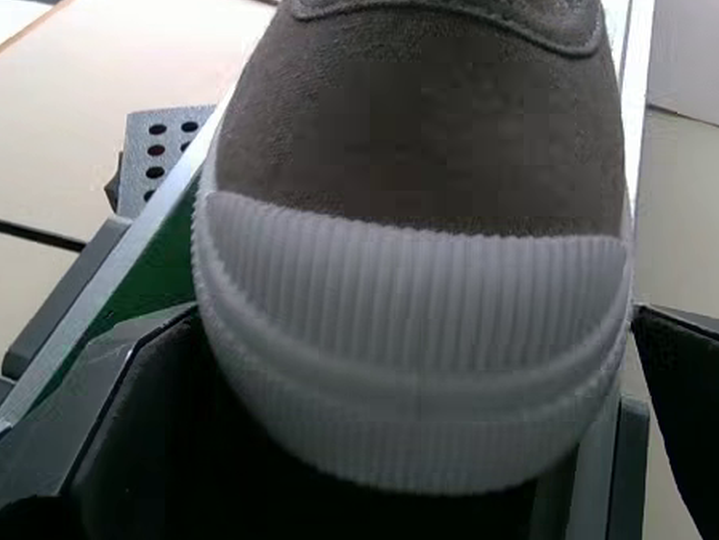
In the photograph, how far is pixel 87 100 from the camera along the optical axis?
233 mm

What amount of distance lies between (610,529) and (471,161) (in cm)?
5.5

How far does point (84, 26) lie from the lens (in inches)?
10.35

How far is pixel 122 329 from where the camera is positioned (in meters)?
0.086

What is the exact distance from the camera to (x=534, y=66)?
7.7 centimetres

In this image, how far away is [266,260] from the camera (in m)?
0.072

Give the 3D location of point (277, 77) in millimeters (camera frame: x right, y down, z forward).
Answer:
(-10, -24, 80)

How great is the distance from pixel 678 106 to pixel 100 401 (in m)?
0.216

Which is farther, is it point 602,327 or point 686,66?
point 686,66

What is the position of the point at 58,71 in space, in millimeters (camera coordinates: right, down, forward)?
(-115, -76, 245)

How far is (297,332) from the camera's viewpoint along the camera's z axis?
71 millimetres

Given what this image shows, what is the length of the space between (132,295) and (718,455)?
0.093 meters

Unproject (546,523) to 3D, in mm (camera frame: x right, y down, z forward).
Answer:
(26, 35, 86)

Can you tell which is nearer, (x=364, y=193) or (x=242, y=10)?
(x=364, y=193)

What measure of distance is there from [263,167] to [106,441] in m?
0.036

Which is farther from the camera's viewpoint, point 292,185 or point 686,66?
point 686,66

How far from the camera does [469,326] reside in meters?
0.066

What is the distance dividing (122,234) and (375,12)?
0.065 meters

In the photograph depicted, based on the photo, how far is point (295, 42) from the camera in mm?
80

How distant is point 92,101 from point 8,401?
16.7 centimetres

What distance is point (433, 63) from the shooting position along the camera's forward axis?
2.91 inches
